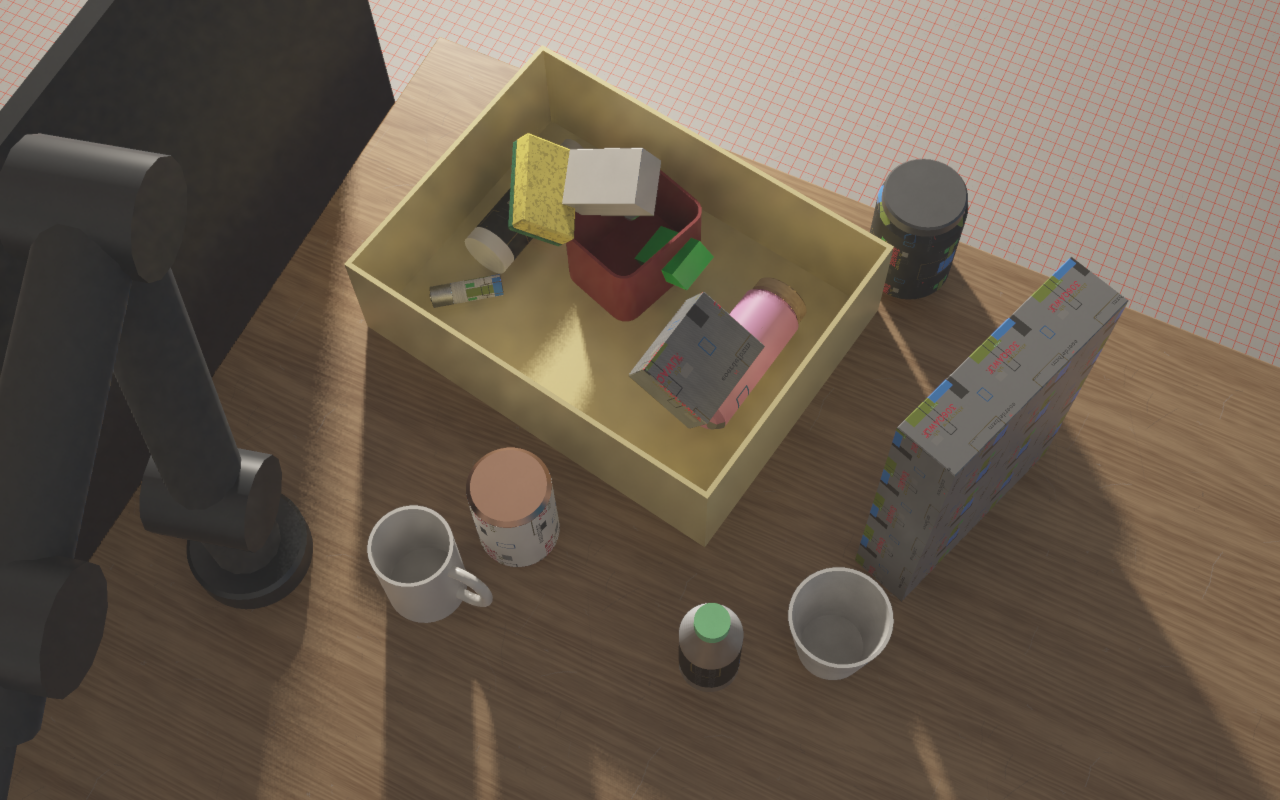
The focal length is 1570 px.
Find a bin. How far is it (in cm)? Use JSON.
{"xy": [625, 246], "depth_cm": 156.0}
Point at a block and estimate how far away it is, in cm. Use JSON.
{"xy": [682, 262], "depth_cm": 147.9}
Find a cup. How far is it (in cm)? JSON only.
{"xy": [839, 622], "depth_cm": 139.3}
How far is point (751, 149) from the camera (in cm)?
246.5
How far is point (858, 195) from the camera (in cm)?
242.5
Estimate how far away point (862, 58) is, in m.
2.536
